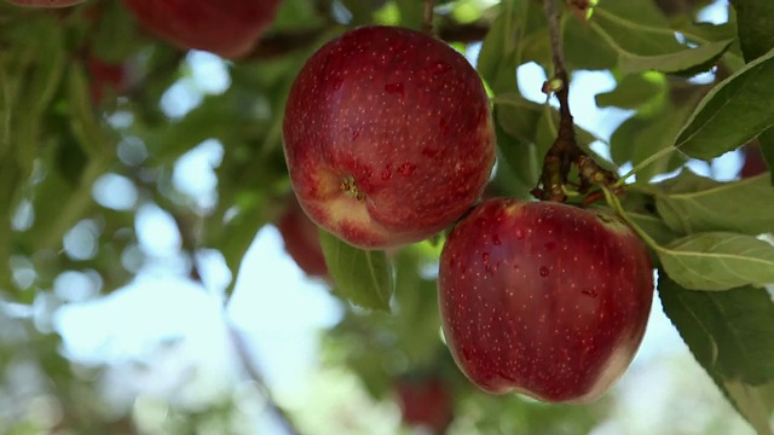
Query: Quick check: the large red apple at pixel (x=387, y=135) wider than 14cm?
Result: no
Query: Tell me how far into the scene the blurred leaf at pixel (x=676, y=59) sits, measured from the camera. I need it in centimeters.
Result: Around 56.4cm.
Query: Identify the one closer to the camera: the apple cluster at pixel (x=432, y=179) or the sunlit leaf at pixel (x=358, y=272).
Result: The apple cluster is nearer.
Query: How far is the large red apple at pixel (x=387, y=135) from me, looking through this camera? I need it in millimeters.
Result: I'd say 530mm.
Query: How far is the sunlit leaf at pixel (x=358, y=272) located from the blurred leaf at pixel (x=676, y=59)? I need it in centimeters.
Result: Somewhere around 15.6cm.
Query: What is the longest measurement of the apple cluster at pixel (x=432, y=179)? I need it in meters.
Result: 0.155m, roughly.
